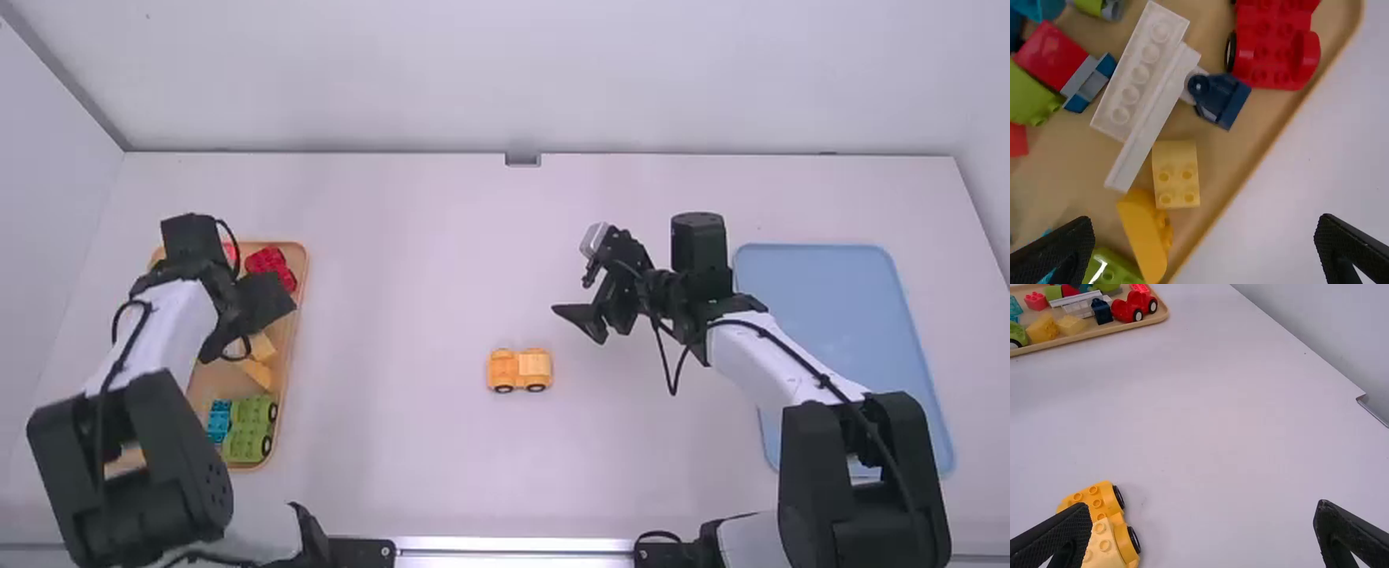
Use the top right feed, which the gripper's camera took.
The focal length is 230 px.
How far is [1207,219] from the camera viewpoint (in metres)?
0.189

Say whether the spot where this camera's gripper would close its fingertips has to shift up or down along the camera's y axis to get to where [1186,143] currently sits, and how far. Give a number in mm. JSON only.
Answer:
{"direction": "up", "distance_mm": 35}

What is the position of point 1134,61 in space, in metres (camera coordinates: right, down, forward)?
(-0.049, -0.058, 0.162)

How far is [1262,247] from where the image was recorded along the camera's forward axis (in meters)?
0.196

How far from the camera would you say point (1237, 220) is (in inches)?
7.58

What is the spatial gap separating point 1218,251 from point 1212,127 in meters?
0.105

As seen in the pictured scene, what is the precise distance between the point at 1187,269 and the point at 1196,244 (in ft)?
0.087

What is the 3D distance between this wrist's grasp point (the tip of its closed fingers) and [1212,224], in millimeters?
97

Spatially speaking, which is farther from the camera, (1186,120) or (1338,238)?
(1186,120)

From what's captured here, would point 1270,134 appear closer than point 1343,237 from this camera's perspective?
No

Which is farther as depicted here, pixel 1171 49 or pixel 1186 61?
pixel 1171 49

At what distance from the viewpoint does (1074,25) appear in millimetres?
169

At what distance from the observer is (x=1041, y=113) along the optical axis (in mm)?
168

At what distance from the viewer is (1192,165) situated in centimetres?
16.5

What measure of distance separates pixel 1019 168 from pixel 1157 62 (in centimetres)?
13.6

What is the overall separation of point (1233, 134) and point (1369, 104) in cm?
11.5

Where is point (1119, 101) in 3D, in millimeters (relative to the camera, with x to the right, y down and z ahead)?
(-62, -31, 167)

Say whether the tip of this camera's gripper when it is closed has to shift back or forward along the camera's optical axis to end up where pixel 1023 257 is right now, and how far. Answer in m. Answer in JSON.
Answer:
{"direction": "back", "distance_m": 0.033}

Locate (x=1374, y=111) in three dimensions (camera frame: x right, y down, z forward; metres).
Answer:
(0.140, -0.027, 0.188)

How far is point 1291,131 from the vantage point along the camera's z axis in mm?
186

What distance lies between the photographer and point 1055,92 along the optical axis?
0.537ft

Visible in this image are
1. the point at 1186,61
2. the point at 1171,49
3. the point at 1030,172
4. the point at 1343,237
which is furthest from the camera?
the point at 1030,172

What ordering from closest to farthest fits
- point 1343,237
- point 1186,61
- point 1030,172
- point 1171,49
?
1. point 1343,237
2. point 1186,61
3. point 1171,49
4. point 1030,172

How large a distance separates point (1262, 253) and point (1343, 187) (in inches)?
3.50

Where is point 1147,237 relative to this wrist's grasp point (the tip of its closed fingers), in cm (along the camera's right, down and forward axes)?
(-3.9, 2.9, 6.1)

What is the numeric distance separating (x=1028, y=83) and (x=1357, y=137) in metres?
0.247

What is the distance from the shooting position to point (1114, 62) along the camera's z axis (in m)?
0.164
